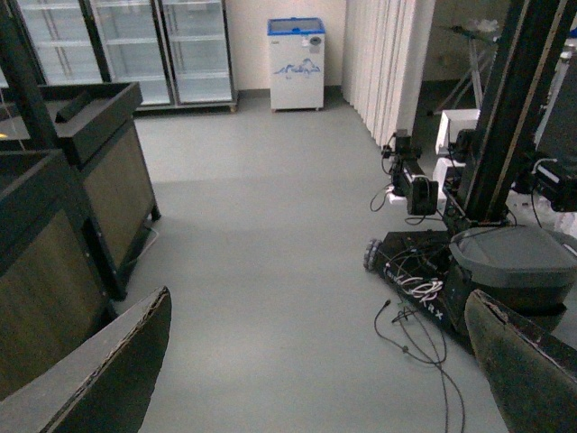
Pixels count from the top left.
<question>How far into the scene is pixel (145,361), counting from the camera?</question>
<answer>The depth is 8.4 centimeters.</answer>
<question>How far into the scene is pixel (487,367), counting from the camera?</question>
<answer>The depth is 9.1 centimeters.</answer>
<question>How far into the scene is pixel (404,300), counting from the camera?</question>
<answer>The depth is 137.8 centimeters.</answer>
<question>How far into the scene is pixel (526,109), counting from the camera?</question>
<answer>The depth is 97.4 centimeters.</answer>
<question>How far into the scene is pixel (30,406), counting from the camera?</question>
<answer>The depth is 6.0 centimeters.</answer>
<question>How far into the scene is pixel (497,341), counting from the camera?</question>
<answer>The depth is 8.7 centimeters.</answer>
